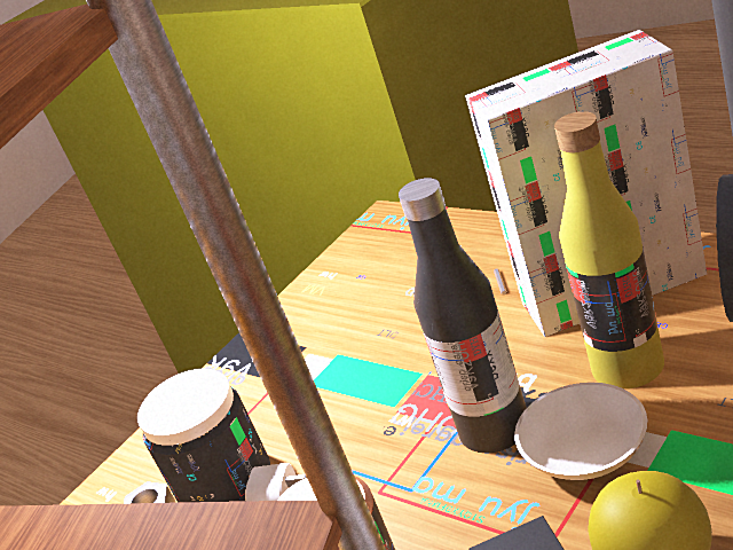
<question>Depth of the box at (x=632, y=154) from the viewer?</question>
<answer>85.0 cm</answer>
<question>Which sits in front relative to the camera, the bottle at (x=606, y=262) or the spot at (x=354, y=531)?</question>
<answer>the spot at (x=354, y=531)</answer>
<question>Can you tell how far the jar at (x=201, y=437) is from the camera?</question>
<answer>81.5 cm</answer>
<question>What's the depth to the bowl at (x=581, y=430)?</question>
<answer>80.7 cm</answer>
<question>What's the camera's distance to the spot at (x=648, y=416)?</question>
<answer>80.3 cm</answer>
<question>Is the spot at (x=360, y=114) less than 300 cm away from where the picture was taken?</question>
<answer>yep</answer>
